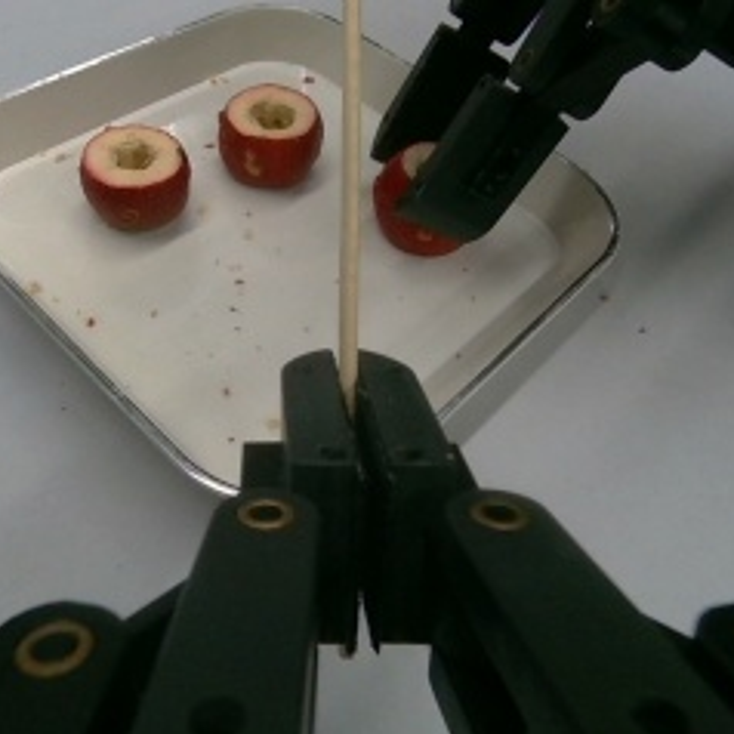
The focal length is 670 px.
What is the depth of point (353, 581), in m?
0.077
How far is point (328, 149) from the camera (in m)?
0.216
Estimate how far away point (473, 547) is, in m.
0.063
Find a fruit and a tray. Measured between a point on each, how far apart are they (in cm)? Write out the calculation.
Fruit: at (269, 118), depth ≈ 19.8 cm
Tray: at (183, 306), depth ≈ 17.2 cm
Offset in the image plane ≈ 6.2 cm
Depth offset = 19.8 - 17.2 = 2.6 cm
Distance = √(offset in the image plane² + depth offset²) = √(6.2² + 2.6²) = 6.7 cm
